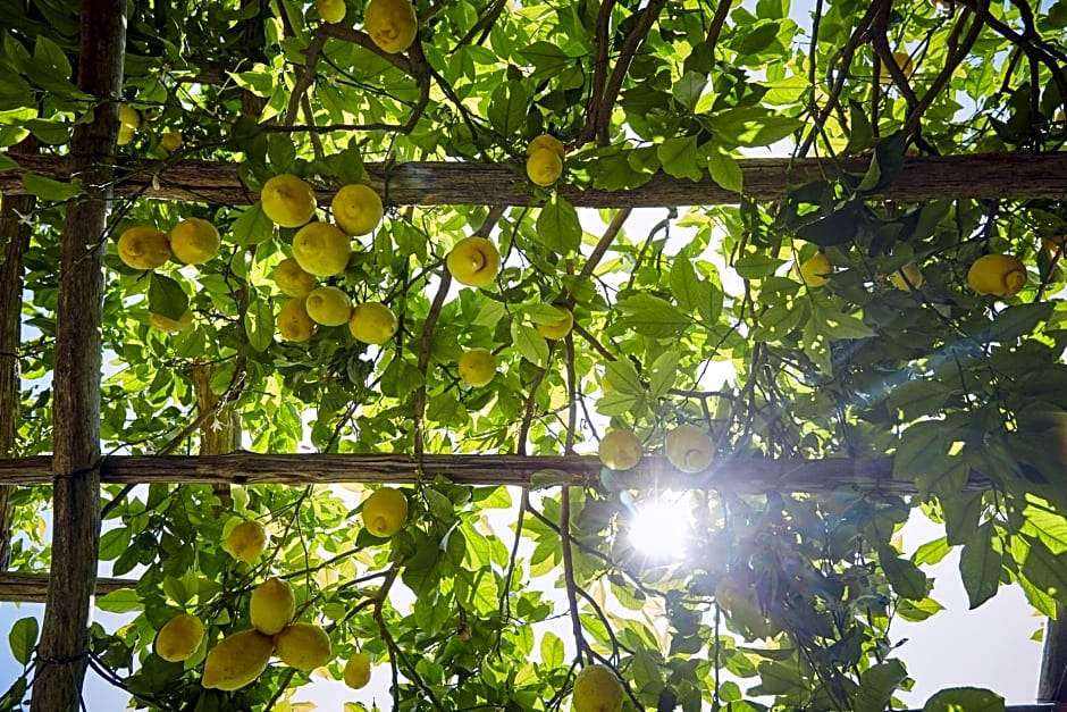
**Question:** Is the surface at (87, 547) nearer to the point the photo was taken from than the surface at (694, 133)? Answer yes or no.
**Answer:** No.

**Question:** I'd like to know the distance between the yellow lemon at pixel (237, 660) and the surface at (694, 133). Tell me briefly.
**Answer:** Best guess: 0.75 meters.

**Question:** Guess how far the yellow lemon at pixel (237, 660) is from the lens. Tell me briefly.
**Answer:** Roughly 1.21 meters from the viewpoint.

**Question:** Between the surface at (87, 547) and the surface at (822, 316), how far is it? Tell me briefly.
**Answer:** About 0.88 meters, straight-line.

**Question:** Would you say the surface at (822, 316) sits under 2 meters away from the camera? Answer yes or no.
**Answer:** Yes.

**Question:** The surface at (349, 220) is less than 2.1 meters from camera, true? Answer yes or no.
**Answer:** Yes.

